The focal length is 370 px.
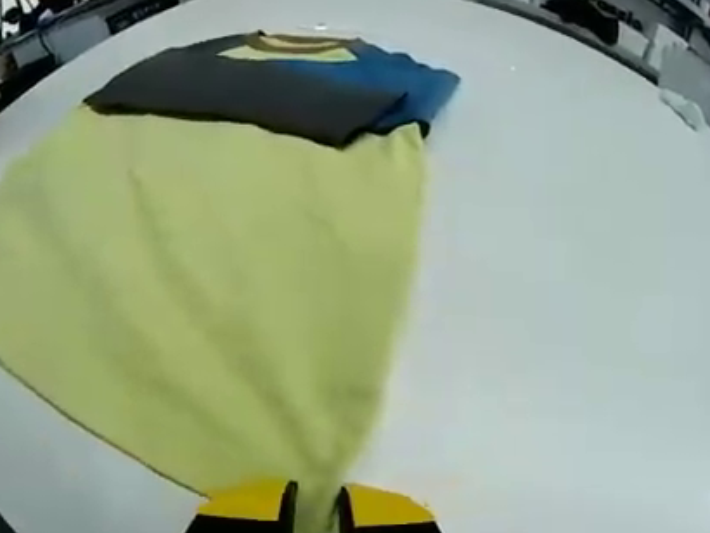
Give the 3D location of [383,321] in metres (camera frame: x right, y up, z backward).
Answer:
(0.012, -0.023, -0.152)

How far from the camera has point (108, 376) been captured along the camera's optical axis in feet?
0.408

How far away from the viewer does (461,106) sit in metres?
0.287

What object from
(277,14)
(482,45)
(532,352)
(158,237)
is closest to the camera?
(532,352)

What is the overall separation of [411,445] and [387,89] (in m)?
0.266

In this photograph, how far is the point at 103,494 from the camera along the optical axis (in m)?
0.095

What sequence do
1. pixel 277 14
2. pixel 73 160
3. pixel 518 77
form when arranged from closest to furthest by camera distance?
pixel 73 160
pixel 518 77
pixel 277 14

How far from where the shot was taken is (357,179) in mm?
206

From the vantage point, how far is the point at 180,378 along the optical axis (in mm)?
128

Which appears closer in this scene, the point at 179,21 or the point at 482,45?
the point at 482,45

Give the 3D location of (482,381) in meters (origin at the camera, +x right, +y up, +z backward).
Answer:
(0.054, -0.045, -0.139)

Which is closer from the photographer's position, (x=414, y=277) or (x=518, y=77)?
(x=414, y=277)

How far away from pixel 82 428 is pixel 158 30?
671mm

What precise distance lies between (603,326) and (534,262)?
0.172ft

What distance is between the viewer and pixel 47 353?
0.414 feet

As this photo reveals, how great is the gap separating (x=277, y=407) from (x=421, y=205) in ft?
0.431

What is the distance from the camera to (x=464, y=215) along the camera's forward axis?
0.198m

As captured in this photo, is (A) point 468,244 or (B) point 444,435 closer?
(B) point 444,435

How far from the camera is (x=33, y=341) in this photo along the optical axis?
0.422 ft

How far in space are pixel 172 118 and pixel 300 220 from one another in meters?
0.167

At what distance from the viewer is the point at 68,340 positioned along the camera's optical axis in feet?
0.433

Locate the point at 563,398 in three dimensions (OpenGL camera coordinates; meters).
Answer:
(0.095, -0.054, -0.136)

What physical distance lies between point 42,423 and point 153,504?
0.070 m
